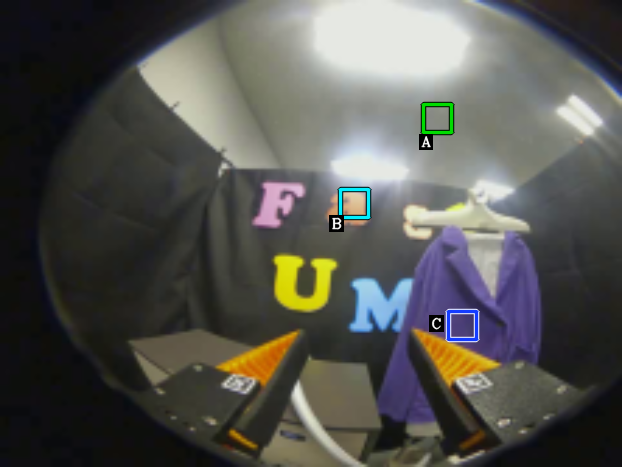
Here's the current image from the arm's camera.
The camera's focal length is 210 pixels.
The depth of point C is 32.9 cm.
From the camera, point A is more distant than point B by 46.6 cm.
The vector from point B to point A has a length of 164.7 cm.
